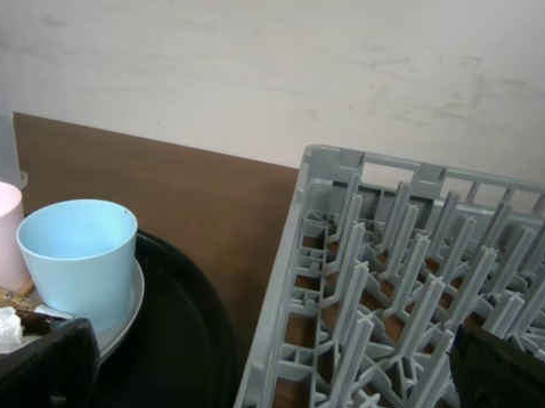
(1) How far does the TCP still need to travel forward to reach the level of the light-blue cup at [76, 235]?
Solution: Along the gripper's pointing direction, the light-blue cup at [76, 235] lies ahead of the fingertips by 18 cm.
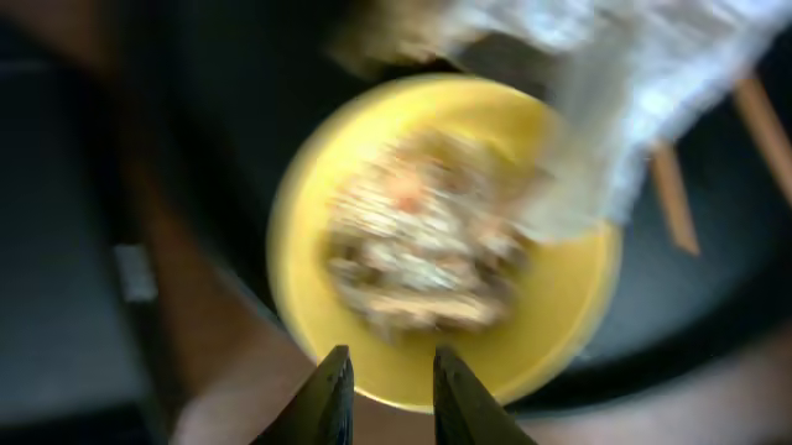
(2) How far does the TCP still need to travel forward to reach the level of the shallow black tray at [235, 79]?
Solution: Along the gripper's pointing direction, the shallow black tray at [235, 79] lies ahead of the fingertips by 10 cm.
